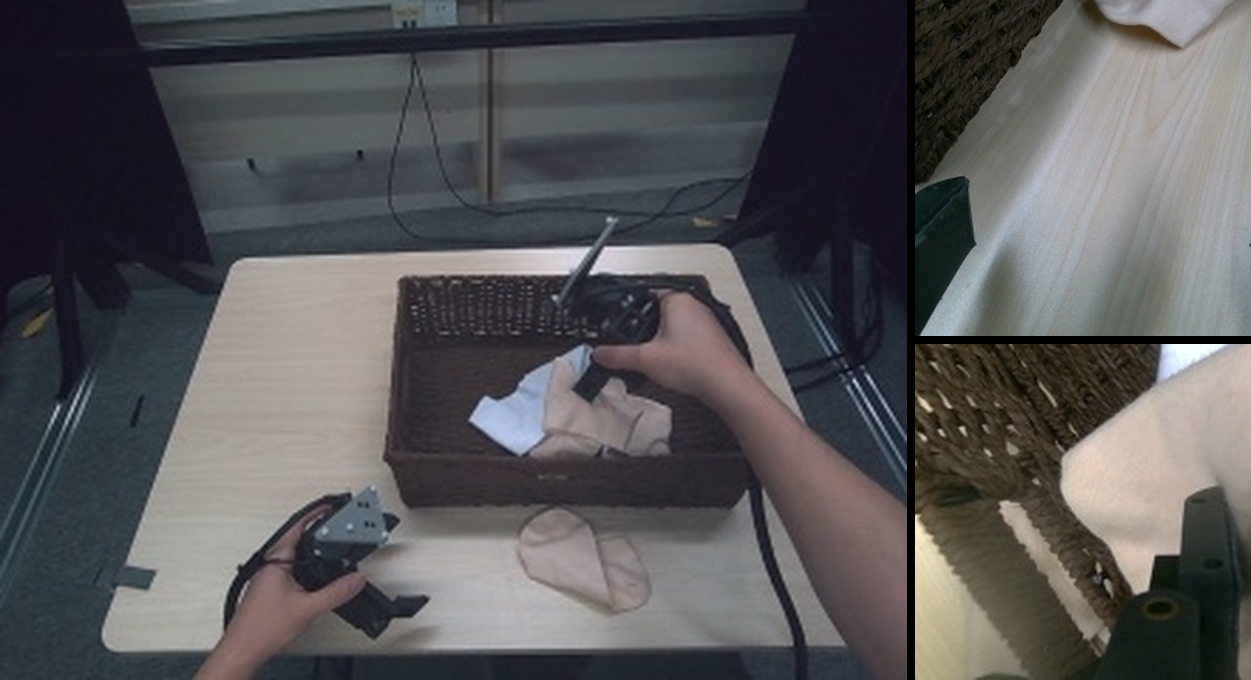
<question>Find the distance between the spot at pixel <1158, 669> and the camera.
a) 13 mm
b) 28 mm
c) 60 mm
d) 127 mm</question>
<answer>c</answer>
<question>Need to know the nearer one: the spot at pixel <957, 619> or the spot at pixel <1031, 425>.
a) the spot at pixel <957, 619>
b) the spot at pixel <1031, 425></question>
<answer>b</answer>
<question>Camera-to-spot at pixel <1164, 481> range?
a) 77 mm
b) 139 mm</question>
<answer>b</answer>
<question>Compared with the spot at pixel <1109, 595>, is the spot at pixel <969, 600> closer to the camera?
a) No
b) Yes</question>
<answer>a</answer>
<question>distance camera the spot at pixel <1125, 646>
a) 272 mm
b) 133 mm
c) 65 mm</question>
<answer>c</answer>
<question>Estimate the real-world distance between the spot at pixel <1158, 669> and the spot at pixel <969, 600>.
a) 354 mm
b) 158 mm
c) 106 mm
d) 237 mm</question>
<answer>d</answer>
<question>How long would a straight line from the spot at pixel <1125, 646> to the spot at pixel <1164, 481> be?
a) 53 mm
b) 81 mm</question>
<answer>b</answer>
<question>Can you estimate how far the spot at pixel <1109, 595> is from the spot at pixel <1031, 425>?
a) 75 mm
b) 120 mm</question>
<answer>a</answer>
